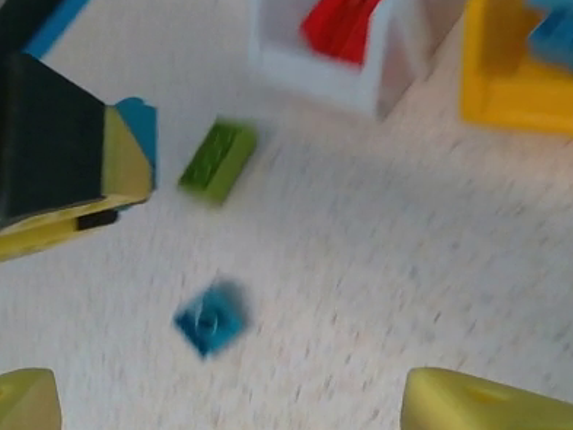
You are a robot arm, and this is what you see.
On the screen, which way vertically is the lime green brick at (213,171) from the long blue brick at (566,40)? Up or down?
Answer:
down
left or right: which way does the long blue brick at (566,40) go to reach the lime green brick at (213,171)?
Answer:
left
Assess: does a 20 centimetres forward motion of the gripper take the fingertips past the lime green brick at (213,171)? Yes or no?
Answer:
No
